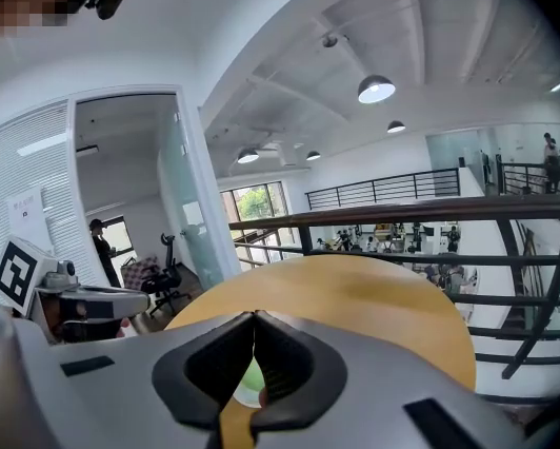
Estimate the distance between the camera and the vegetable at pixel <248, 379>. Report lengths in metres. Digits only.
0.26

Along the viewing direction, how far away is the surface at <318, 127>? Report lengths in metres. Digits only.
5.24

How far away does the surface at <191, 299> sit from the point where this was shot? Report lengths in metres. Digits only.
1.96

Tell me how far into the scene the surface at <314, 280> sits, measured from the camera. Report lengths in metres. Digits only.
0.66

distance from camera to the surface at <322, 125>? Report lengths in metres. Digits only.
5.26

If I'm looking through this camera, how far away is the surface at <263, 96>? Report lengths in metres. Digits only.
3.03

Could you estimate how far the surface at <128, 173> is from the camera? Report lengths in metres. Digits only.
2.49

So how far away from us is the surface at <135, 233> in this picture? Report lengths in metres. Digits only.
2.81

